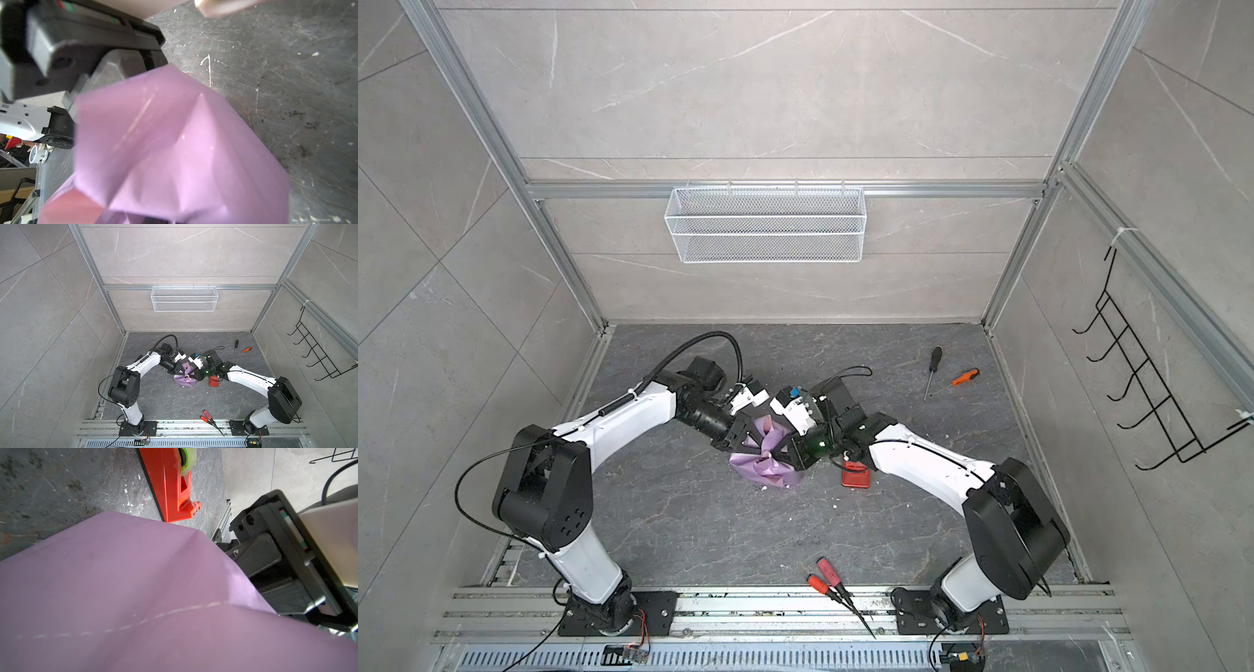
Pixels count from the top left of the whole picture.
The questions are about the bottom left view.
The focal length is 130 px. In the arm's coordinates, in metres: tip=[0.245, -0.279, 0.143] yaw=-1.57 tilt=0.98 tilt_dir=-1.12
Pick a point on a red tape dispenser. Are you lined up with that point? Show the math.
Red tape dispenser: at (166, 486)
Going straight down, the gripper lands at: (98, 588)
Gap right in the image ≈ 0.095 m
Gap up in the image ≈ 0.147 m
Image right, in the arm's axes = (cos(yaw), sin(yaw)) = (cos(-1.57), sin(-1.57)) = (0.001, -1.000)
Image up, in the arm's axes = (-sin(yaw), cos(yaw)) = (1.000, 0.001)
Move = gap right · image right + gap up · image up = 0.095 · (0.001, -1.000) + 0.147 · (1.000, 0.001) = (0.147, -0.095) m
New position = tip + move = (0.245, -0.279) + (0.147, -0.095) = (0.392, -0.374) m
Distance to move = √(0.147² + (-0.095)²) = 0.175 m
Lined up (within 0.02 m)? 0.175 ≥ 0.02, so no
